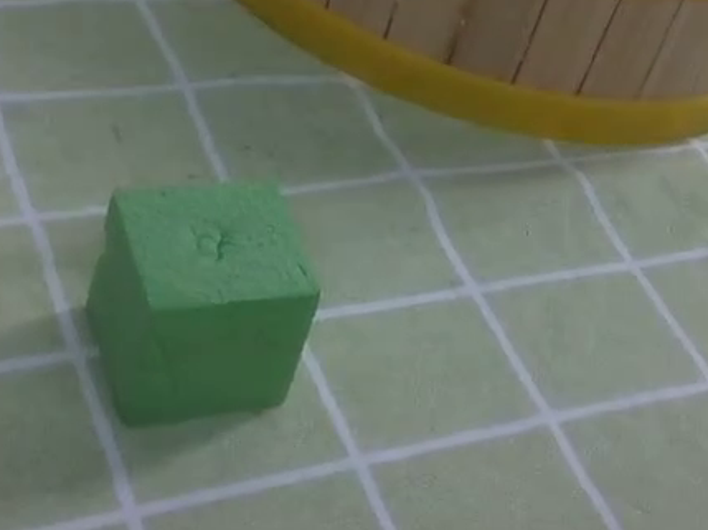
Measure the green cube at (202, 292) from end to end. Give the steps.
True size: about 4.5 cm
Edges: (195, 187), (211, 414)
Size in pixels = sqrt((211 - 195)^2 + (414 - 187)^2) = 228 px
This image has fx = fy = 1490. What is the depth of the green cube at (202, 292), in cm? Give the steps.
Distance from the camera = focal length * true size / size in pixels = 1490 * 4.5 / 228 = 29.4 cm
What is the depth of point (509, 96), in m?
0.392
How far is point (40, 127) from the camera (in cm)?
34.6
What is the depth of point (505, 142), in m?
0.393
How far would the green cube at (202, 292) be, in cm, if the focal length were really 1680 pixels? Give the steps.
Distance from the camera = focal length * true size / size in pixels = 1680 * 4.5 / 228 = 33.2 cm
